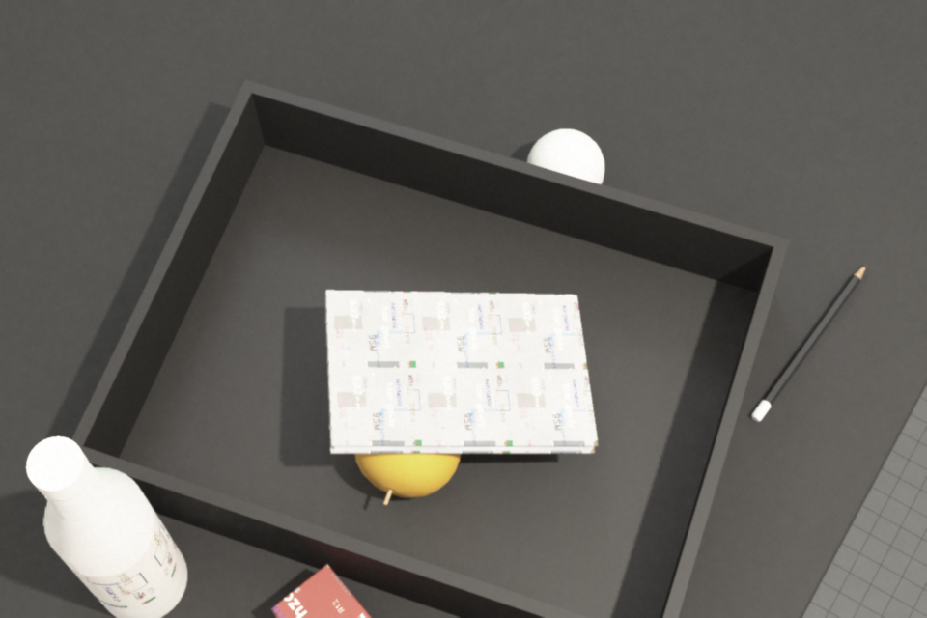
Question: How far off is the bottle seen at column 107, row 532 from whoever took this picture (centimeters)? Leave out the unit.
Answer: 88.7

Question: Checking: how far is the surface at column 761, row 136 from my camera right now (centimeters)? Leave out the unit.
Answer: 117.7

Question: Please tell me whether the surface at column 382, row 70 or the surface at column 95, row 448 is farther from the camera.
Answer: surface at column 382, row 70

